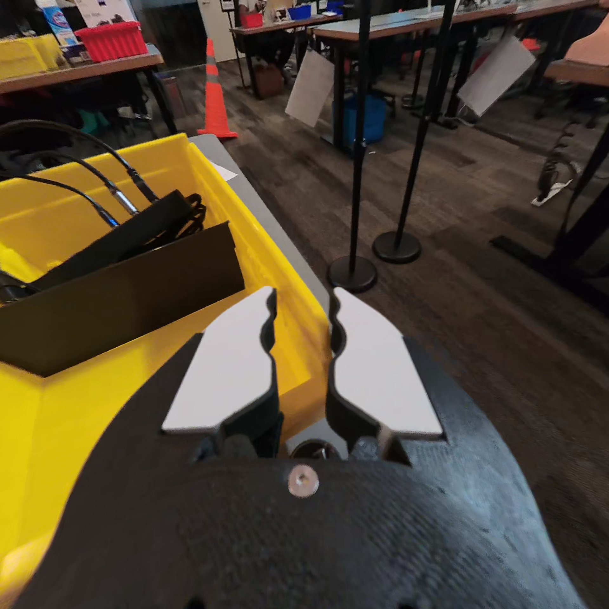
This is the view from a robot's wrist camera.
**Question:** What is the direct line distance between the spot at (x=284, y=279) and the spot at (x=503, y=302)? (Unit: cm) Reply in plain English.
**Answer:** About 126.5 cm, straight-line.

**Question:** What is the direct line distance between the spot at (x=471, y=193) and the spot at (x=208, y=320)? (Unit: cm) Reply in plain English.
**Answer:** About 193.8 cm, straight-line.

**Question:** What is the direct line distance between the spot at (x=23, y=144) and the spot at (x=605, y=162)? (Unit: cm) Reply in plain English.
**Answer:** About 381.2 cm, straight-line.

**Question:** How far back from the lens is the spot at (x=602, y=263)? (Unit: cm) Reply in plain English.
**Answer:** About 115.0 cm.

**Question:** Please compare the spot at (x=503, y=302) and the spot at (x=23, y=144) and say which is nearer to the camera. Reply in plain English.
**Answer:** Should be the spot at (x=503, y=302).

